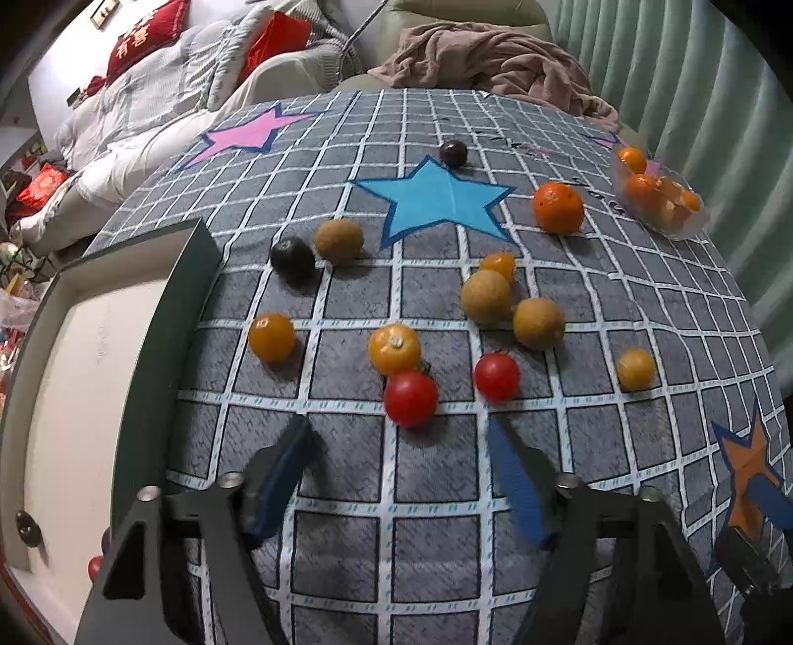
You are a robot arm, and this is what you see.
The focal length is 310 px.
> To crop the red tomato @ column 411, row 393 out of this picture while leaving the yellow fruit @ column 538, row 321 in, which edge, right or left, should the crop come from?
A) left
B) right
A)
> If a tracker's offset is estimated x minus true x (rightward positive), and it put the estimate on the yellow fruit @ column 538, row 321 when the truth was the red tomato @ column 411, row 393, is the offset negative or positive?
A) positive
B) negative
A)
